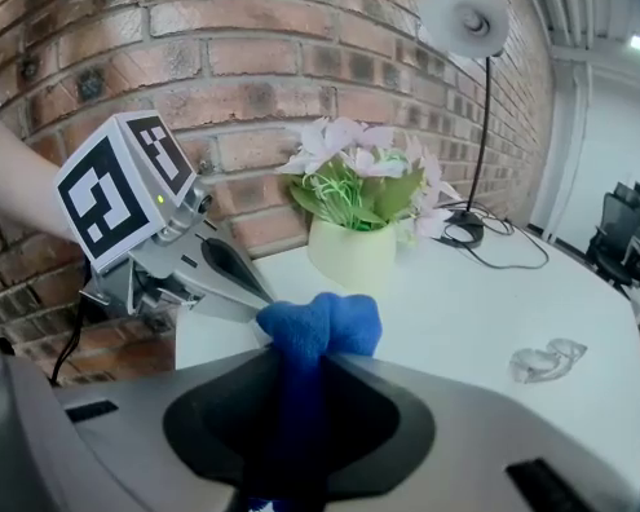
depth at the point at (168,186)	8.9 centimeters.
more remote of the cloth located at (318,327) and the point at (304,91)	The point at (304,91).
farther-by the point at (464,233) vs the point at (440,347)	20.3 centimeters.
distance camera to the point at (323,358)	9.8 centimeters.
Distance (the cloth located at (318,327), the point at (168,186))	11.8 centimeters.
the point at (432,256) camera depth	31.4 centimeters.
